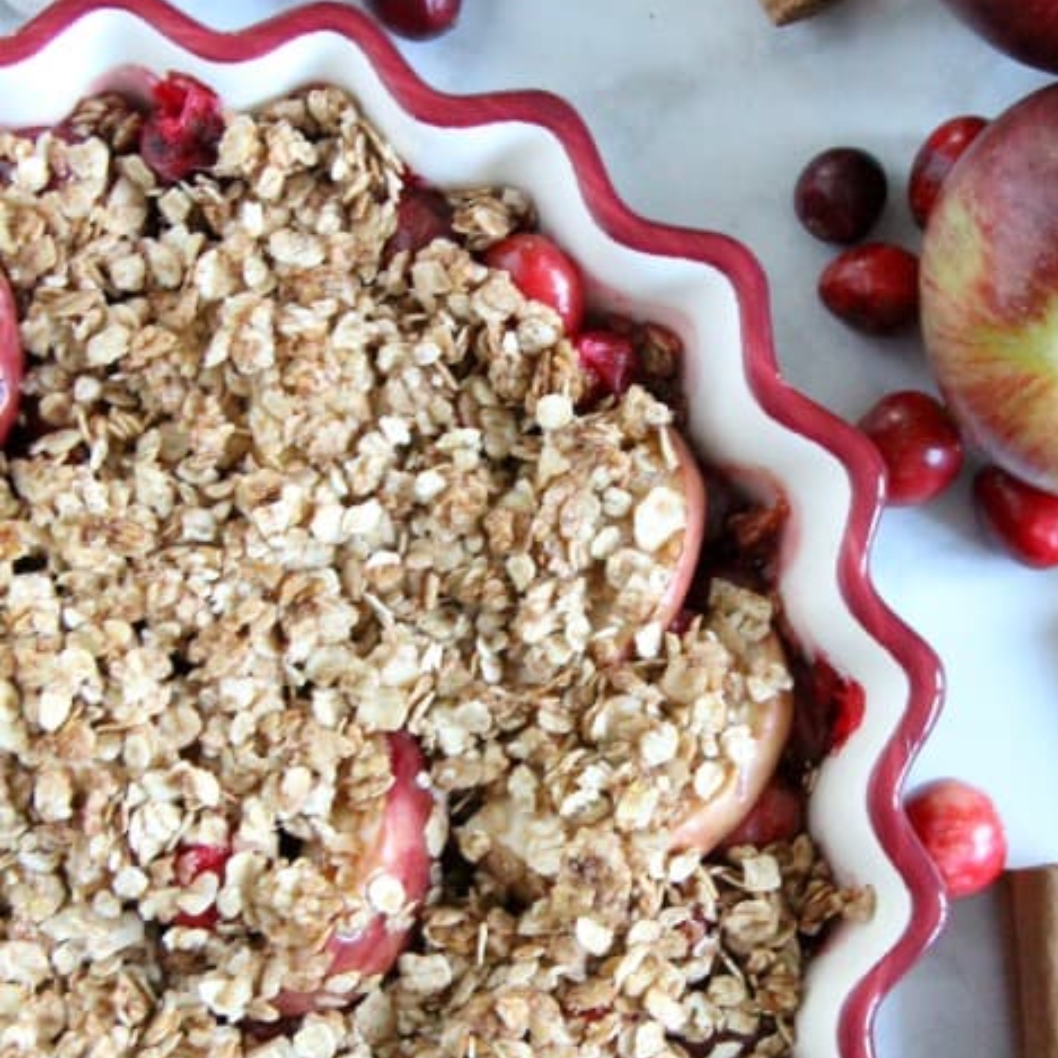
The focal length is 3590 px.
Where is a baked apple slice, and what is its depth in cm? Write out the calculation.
Position in the image: (380, 887)
Edge pixels: (332, 1004), (416, 741)
Size in pixels = √((416 − 332)² + (1004 − 741)²) = 276 px
Actual size ≈ 3.7 cm
Distance from the camera = focal length × actual size / size in pixels = 3590 × 3.7 / 276 = 48.1 cm
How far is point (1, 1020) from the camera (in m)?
0.47
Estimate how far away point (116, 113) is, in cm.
49.7
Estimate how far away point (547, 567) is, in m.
0.48
